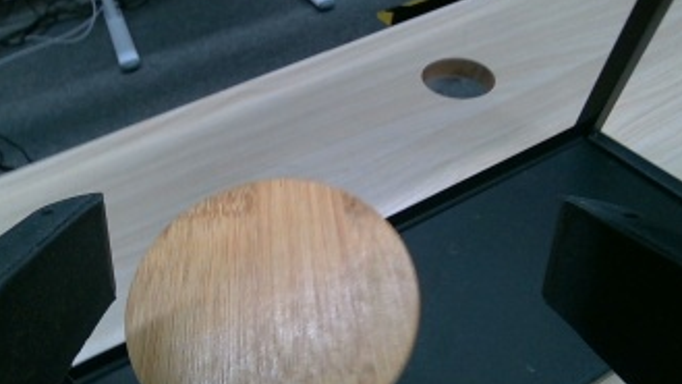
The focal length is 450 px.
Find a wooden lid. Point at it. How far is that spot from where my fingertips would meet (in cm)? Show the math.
Where the fingertips would meet: pixel (324, 216), depth ≈ 11.4 cm
Wooden lid: pixel (272, 318), depth ≈ 9.9 cm
Ahead = object depth − fingertip depth = 9.9 − 11.4 = -1.5 cm
Right of the fingertips ≈ -1.3 cm
Down from the fingertips ≈ 2.1 cm
Straight-line distance = √(ahead² + right² + down²) = √((-1.5)² + (-1.3)² + 2.1²) = 2.9 cm
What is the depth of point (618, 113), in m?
0.281
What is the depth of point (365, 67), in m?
0.340
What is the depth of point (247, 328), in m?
0.098
